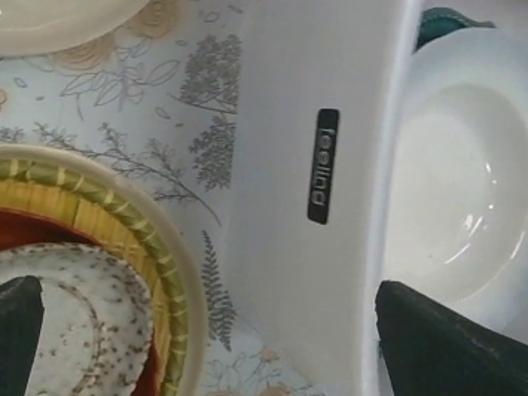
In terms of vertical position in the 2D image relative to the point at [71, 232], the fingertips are further down.
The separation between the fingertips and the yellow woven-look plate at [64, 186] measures 4.9 inches.
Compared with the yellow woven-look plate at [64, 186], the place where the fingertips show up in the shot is lower.
